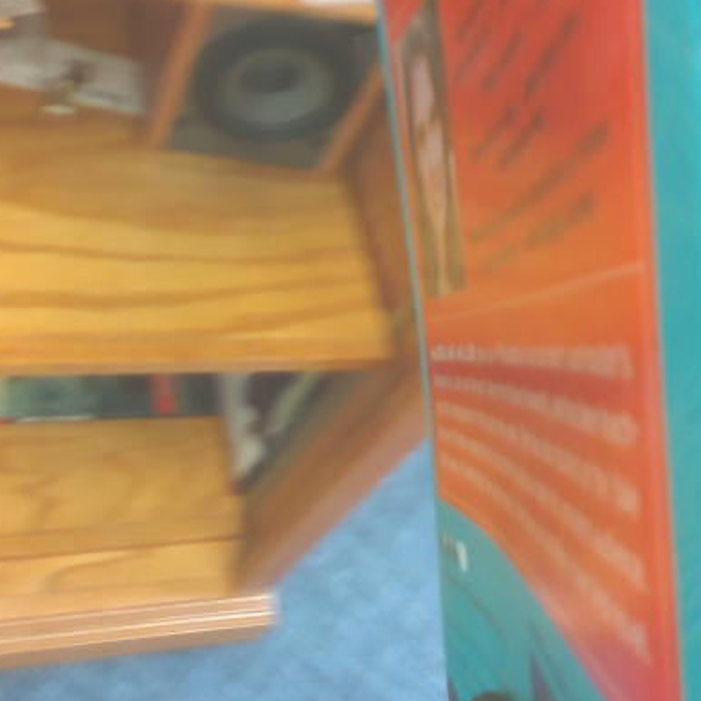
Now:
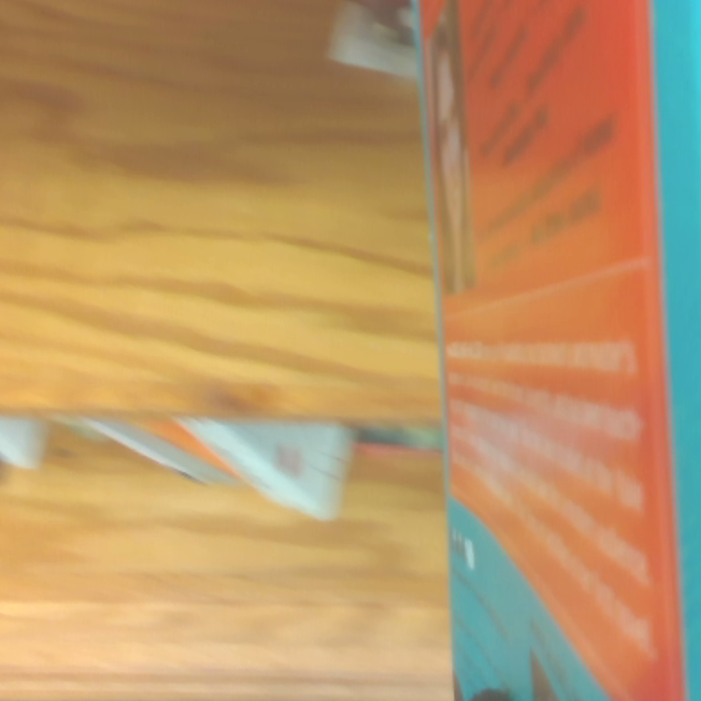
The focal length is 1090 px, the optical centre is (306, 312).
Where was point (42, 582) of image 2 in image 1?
out of view
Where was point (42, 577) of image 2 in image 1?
out of view
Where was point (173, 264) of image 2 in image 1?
out of view
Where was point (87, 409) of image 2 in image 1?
out of view
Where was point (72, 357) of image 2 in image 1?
out of view
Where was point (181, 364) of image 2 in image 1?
out of view
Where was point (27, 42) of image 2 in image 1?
out of view
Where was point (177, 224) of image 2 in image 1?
out of view
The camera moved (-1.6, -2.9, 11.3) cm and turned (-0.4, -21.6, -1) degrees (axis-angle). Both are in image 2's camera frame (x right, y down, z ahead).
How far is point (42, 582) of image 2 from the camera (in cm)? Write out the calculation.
In image 1: out of view, so can't triangulate
Estimated depth ≈ 90.8 cm
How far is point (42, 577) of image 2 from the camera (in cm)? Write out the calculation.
In image 1: out of view, so can't triangulate
Estimated depth ≈ 91.0 cm
